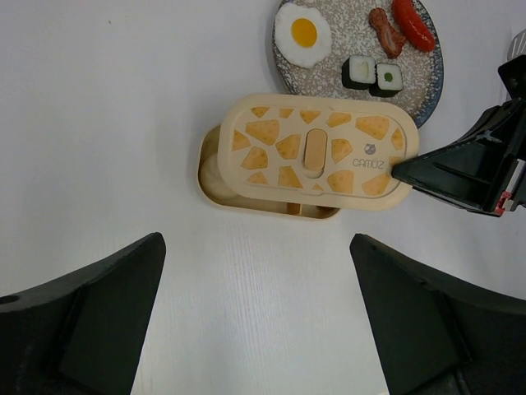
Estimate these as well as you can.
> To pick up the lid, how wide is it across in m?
About 0.099 m, judging by the image.
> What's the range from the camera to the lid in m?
Depth: 0.298 m.
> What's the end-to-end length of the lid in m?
My estimate is 0.178 m.
